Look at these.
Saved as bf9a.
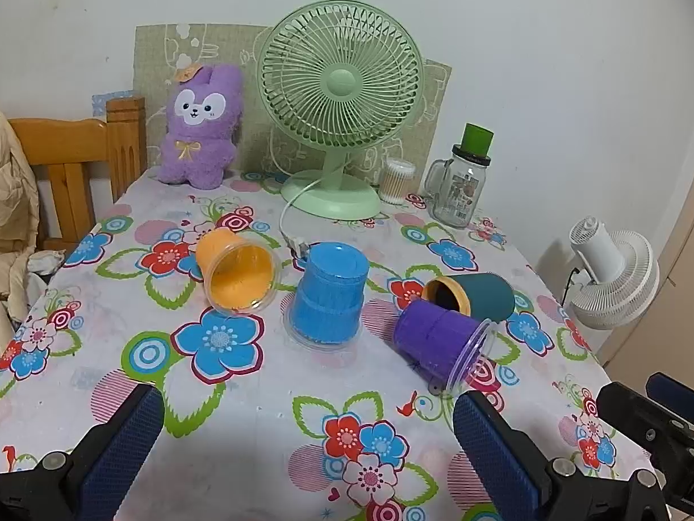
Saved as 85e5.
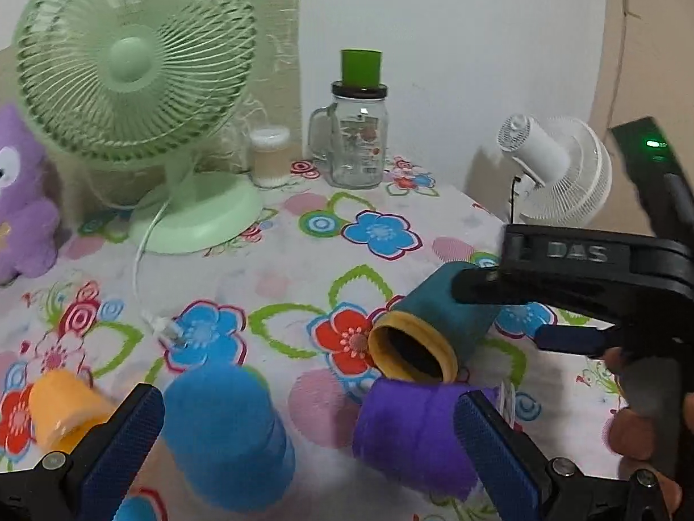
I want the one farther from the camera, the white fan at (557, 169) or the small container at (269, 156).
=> In terms of distance to the camera, between the white fan at (557, 169) and the small container at (269, 156) the larger belongs to the white fan.
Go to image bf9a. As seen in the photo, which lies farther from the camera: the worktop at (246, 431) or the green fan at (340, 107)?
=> Of the worktop at (246, 431) and the green fan at (340, 107), the more distant from the viewpoint is the green fan.
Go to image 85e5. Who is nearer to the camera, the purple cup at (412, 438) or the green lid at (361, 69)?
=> When the purple cup at (412, 438) and the green lid at (361, 69) are compared by distance to the camera, the closer is the purple cup.
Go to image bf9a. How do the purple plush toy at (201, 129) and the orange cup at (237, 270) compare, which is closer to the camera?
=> Comparing the purple plush toy at (201, 129) with the orange cup at (237, 270), the nearer to the camera is the orange cup.
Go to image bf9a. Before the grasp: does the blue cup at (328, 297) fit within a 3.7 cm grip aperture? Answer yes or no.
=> no
